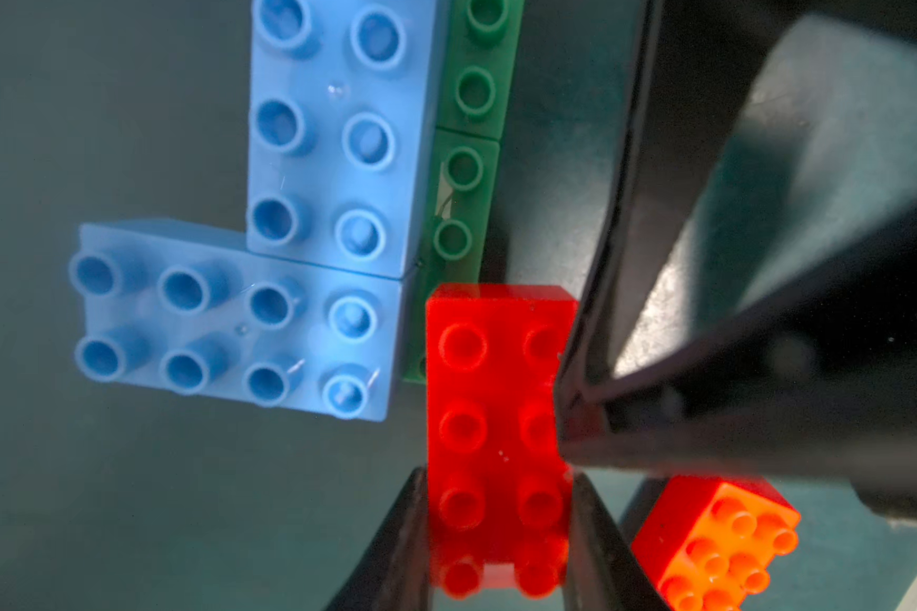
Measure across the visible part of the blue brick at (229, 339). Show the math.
Physical size ≈ 3.2 cm
Opposite edges: (220, 397), (244, 245)
Apparent size = √((244 − 220)² + (397 − 245)²) = 154 px
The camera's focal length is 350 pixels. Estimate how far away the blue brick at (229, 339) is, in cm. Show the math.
Distance from the camera = focal length × physical size ÷ apparent size = 350 × 3.2 ÷ 154 = 7.3 cm
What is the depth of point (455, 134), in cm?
8.4
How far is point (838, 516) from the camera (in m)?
0.142
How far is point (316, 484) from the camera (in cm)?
12.6
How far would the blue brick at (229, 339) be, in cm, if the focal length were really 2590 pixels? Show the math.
Distance from the camera = focal length × physical size ÷ apparent size = 2590 × 3.2 ÷ 154 = 53.8 cm
